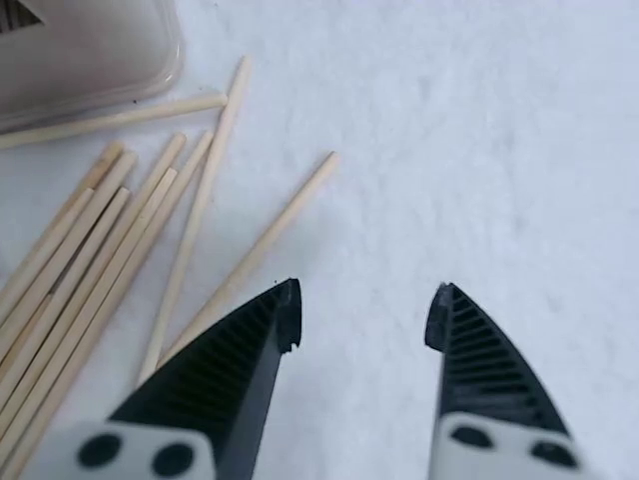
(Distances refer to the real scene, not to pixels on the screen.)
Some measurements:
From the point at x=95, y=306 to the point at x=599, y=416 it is 22.1 cm.
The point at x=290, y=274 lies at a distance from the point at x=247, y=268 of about 1.9 cm.
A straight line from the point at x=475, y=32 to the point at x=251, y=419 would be 20.4 cm long.
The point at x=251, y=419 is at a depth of 9.5 cm.
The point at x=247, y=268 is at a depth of 19.7 cm.
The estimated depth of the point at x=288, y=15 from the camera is 21.5 cm.
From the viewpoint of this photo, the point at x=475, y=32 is 21.8 cm away.
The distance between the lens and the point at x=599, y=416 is 19.7 cm.
